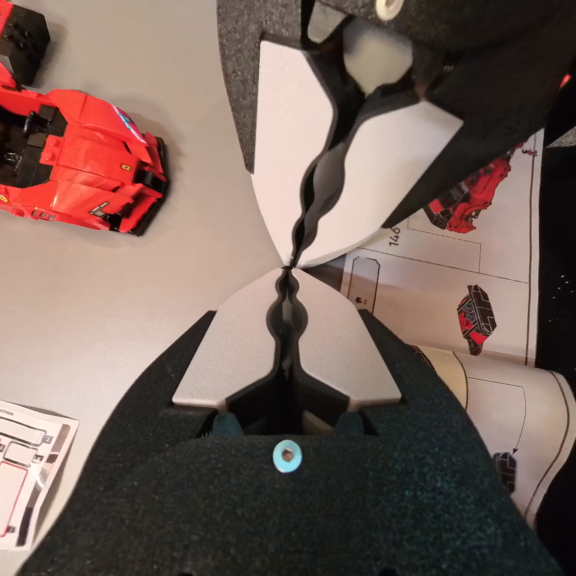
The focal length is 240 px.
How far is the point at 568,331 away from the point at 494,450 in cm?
9.2

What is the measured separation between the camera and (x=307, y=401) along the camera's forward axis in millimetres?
76

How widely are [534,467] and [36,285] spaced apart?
0.29 meters

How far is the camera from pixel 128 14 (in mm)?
163

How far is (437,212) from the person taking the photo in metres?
0.16

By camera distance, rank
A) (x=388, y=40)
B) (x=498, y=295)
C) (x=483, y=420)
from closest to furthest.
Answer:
(x=388, y=40) < (x=483, y=420) < (x=498, y=295)

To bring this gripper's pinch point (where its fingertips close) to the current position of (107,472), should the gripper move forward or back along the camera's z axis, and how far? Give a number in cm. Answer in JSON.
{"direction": "back", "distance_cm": 9.3}

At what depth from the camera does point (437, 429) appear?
2.26 inches

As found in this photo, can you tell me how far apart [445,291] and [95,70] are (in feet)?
0.87

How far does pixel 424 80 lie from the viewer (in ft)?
0.21

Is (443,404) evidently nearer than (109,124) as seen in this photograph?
Yes

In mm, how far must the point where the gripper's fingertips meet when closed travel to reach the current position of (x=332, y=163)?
80

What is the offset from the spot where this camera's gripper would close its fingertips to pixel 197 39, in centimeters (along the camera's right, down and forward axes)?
(-6.1, -16.0, 2.0)

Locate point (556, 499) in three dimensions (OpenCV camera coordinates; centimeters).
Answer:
(15.1, 11.9, 13.6)

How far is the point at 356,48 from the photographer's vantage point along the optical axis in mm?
78

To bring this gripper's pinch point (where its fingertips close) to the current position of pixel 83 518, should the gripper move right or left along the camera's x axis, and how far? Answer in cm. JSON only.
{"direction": "left", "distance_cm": 3.8}

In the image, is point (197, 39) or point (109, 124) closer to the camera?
point (109, 124)

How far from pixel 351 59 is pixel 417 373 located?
10.4cm

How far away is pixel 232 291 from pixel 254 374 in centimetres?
8.3

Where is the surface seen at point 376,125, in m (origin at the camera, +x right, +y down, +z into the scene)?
(0.027, -0.050, 0.075)

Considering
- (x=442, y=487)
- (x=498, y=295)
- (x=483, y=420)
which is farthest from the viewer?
(x=498, y=295)

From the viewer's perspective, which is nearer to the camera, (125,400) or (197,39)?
(125,400)

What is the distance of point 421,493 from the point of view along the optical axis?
44 millimetres

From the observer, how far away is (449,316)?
0.491ft

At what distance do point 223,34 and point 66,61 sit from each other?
0.17 metres

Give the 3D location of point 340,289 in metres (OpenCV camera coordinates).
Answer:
(0.033, 0.001, 0.149)

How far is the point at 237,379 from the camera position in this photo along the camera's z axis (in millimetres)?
70
